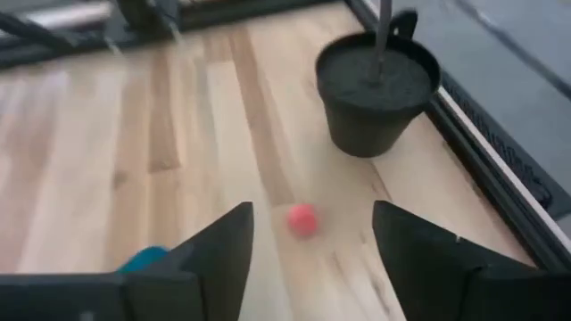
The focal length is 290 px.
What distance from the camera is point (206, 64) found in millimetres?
463

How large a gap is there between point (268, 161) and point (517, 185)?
0.265m

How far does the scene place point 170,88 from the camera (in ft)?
1.432

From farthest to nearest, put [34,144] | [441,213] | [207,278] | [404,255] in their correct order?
[34,144]
[441,213]
[404,255]
[207,278]

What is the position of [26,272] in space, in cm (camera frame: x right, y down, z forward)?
(-26.5, 11.3, 29.2)

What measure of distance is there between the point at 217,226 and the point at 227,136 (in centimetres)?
30.5

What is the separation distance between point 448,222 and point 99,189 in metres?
0.393

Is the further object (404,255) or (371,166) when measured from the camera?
(371,166)

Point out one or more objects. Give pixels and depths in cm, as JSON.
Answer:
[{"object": "small ball", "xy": [302, 218], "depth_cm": 29.3}]

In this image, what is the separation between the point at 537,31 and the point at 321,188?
228.2cm

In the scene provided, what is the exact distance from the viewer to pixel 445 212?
301 mm

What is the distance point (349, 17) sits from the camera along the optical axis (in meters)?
0.513

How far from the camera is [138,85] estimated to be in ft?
1.460

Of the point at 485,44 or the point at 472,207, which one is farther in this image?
the point at 485,44

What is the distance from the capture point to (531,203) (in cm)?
28.0

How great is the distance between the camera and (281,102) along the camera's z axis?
1.331 ft

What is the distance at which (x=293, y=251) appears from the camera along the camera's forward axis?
28.9 cm

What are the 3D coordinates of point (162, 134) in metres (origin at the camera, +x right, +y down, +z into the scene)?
(-0.165, -0.037, 0.386)
